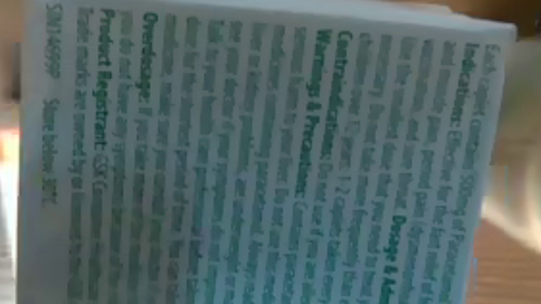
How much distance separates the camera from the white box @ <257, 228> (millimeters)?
Roughly 65 mm
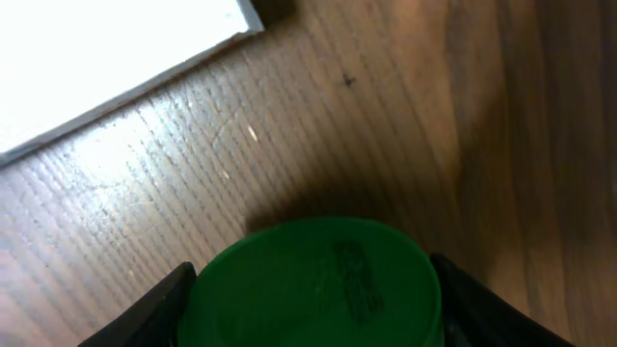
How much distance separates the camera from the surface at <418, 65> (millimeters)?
Roughly 100 mm
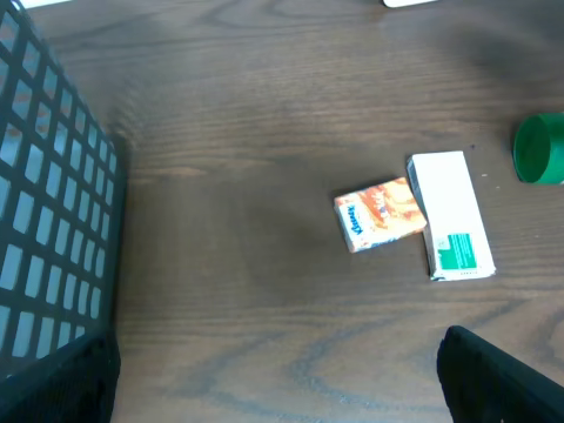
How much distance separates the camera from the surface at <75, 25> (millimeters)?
Roughly 571 mm
